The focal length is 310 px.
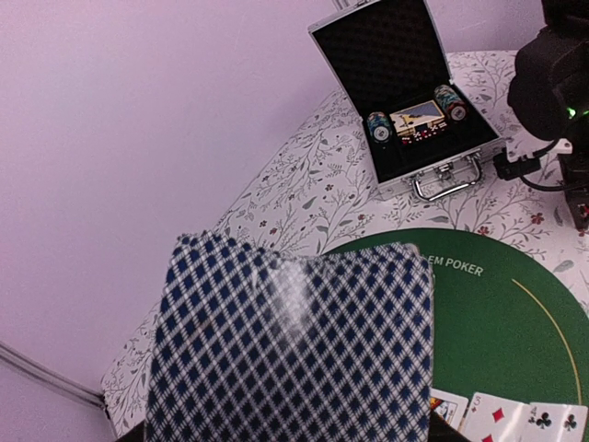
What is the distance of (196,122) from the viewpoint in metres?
0.613

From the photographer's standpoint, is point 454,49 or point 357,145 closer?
point 357,145

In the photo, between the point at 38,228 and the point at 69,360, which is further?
the point at 69,360

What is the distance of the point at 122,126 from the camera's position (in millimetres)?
518

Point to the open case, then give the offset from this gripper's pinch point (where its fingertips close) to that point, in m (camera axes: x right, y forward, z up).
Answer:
(433, 161), offset (0.200, 0.318, 0.131)

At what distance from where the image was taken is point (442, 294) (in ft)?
1.049

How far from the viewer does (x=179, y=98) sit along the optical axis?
578mm

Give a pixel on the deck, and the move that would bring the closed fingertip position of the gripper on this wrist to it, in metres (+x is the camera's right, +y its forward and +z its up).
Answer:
[294,350], offset (0.000, -0.032, 0.024)

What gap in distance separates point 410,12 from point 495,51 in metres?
0.316

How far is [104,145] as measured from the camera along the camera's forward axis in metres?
0.503

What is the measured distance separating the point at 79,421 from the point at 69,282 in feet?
0.949

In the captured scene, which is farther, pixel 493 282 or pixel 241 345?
pixel 493 282

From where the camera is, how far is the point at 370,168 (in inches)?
20.91

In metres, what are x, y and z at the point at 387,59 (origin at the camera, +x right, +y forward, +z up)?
(0.169, 0.489, 0.278)

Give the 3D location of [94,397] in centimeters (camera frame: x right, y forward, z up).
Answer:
(-44.3, 52.7, -40.3)

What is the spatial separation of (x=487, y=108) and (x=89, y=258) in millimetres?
790

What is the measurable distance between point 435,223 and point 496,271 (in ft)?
0.366

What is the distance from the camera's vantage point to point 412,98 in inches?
21.01

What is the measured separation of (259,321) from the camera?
6.4 cm
